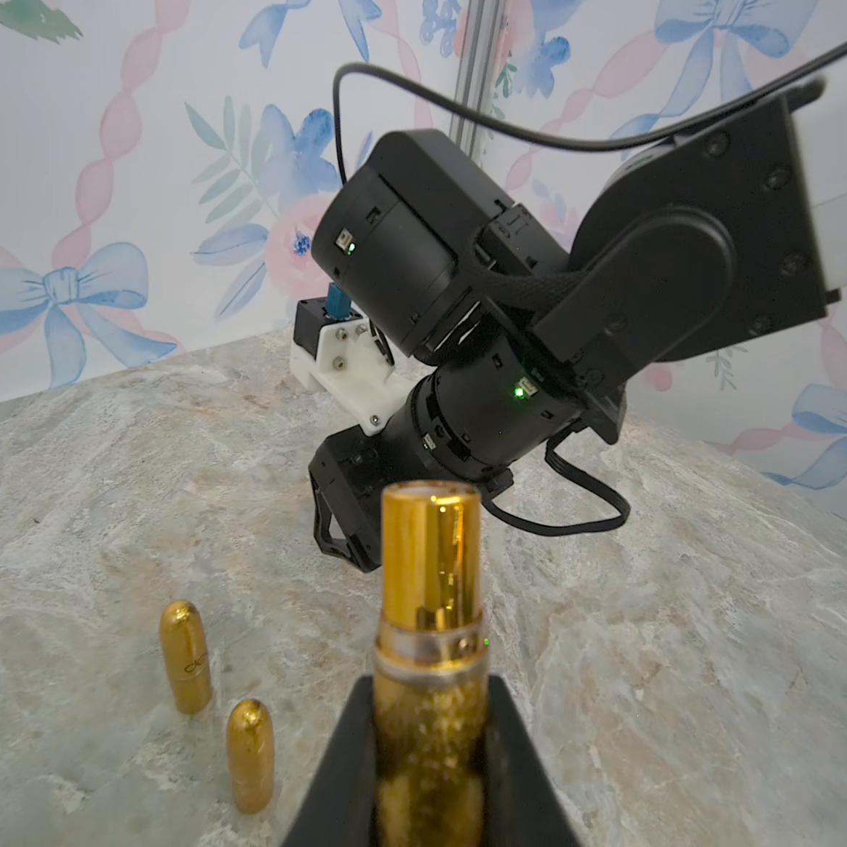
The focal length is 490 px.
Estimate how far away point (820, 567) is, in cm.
42.8
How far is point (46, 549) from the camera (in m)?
0.320
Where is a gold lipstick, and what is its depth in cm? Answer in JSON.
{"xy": [428, 657], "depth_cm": 6.7}
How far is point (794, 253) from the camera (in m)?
0.138
